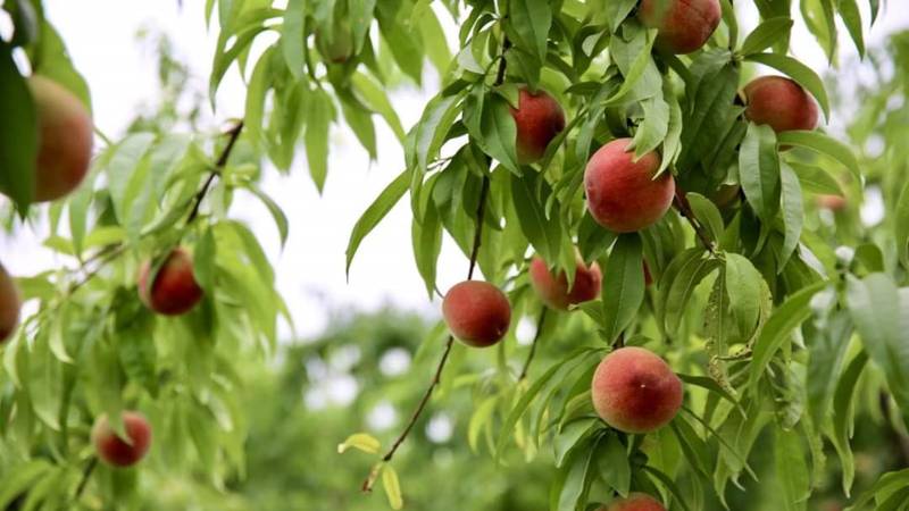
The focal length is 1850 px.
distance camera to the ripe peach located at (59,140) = 1.16 m
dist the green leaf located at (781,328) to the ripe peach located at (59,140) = 0.52 m
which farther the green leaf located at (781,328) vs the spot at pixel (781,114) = the spot at pixel (781,114)
